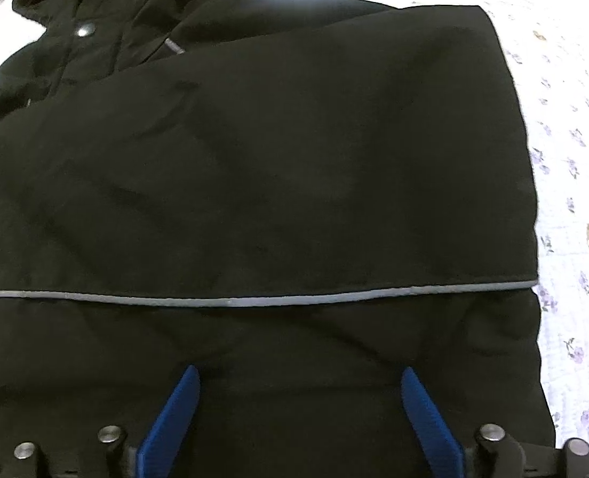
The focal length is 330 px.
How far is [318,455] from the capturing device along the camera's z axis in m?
0.099

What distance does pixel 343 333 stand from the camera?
11.9 cm

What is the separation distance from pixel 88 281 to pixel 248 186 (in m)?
0.090

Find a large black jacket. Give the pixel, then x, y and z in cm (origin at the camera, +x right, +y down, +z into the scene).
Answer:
(249, 167), at (-2.0, -3.2, 14.0)

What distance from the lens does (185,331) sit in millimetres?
126

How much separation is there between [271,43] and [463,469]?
0.197m

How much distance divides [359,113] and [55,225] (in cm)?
16.6

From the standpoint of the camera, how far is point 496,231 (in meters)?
0.117

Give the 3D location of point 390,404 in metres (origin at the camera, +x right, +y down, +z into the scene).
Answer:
(0.036, 0.061, 0.107)

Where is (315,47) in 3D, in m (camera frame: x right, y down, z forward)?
(0.010, -0.102, 0.150)

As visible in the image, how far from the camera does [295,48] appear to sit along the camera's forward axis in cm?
15.3

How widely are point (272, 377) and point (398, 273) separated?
6.3 cm

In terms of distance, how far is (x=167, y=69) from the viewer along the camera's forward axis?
162mm

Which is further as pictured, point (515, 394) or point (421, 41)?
point (421, 41)

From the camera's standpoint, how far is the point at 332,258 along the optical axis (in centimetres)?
12.6

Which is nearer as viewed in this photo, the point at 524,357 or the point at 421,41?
the point at 524,357

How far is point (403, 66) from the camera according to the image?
137 mm
